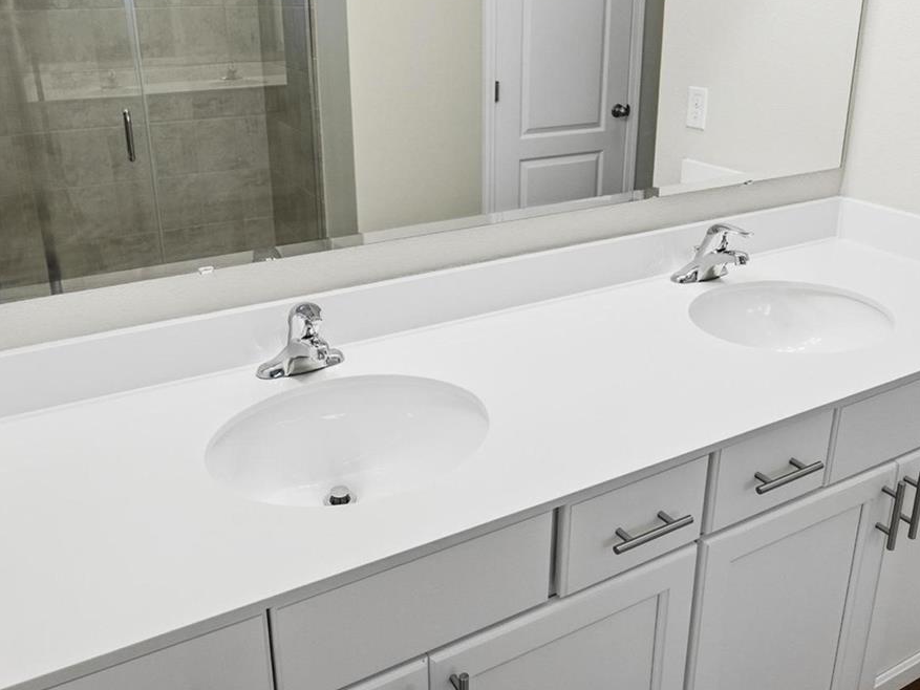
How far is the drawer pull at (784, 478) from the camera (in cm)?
120.9
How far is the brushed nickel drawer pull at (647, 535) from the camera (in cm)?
110.0
